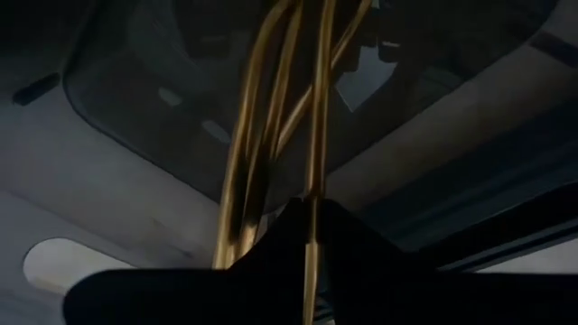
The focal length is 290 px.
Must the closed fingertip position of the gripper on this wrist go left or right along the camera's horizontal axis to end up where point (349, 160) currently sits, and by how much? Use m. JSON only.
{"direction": "right", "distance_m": 0.021}

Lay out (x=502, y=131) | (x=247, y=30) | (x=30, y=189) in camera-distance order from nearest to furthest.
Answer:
1. (x=247, y=30)
2. (x=502, y=131)
3. (x=30, y=189)

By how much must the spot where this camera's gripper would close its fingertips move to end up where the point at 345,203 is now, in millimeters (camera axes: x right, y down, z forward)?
(23, 4, 67)

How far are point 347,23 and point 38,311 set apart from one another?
36.5 centimetres

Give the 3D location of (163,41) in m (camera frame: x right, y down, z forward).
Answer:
(-0.052, -0.050, 0.118)

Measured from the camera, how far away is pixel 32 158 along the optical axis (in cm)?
15.8

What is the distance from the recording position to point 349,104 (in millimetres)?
135

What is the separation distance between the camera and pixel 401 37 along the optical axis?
0.116m

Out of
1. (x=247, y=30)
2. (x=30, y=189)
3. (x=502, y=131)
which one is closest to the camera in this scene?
(x=247, y=30)

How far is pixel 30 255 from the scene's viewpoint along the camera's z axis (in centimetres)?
21.8

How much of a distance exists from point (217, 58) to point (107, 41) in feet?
0.146

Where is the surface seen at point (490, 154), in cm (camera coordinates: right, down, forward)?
(9.8, -0.5, 14.2)

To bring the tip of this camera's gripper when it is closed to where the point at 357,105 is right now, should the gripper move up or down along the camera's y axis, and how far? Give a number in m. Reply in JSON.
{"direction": "up", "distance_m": 0.047}

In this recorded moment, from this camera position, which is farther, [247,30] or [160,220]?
[160,220]

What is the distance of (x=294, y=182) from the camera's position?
16.5cm

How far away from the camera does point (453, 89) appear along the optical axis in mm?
129

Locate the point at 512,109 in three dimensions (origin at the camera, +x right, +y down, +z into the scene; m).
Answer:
(0.103, -0.026, 0.135)

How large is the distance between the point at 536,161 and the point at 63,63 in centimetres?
21.0

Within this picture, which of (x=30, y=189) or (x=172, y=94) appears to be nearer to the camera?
(x=172, y=94)

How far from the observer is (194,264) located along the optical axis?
0.222 metres

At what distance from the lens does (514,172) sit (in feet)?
0.431

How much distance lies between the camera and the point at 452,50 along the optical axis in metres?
0.118

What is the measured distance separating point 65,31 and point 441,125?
16.9 centimetres

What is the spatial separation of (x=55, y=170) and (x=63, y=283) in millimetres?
138

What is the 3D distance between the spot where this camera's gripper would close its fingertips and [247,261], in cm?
5.2

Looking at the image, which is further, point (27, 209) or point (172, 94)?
point (27, 209)

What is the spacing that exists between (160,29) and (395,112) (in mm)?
107
